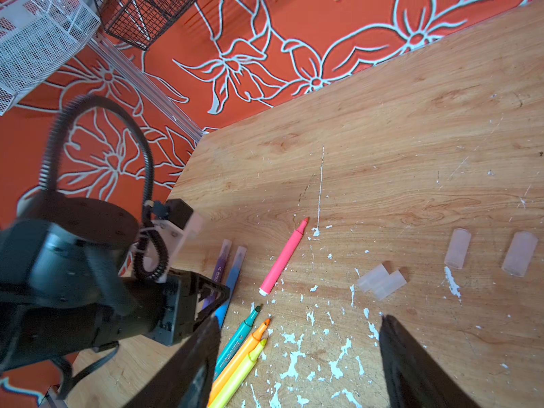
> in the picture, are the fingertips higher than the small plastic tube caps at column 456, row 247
no
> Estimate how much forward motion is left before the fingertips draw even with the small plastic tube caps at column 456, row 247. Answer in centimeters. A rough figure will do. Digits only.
12
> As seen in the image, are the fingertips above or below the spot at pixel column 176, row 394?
above
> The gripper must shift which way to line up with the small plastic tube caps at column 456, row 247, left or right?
right
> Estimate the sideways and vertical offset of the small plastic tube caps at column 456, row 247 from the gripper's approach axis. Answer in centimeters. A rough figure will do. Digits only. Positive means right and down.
16, 6
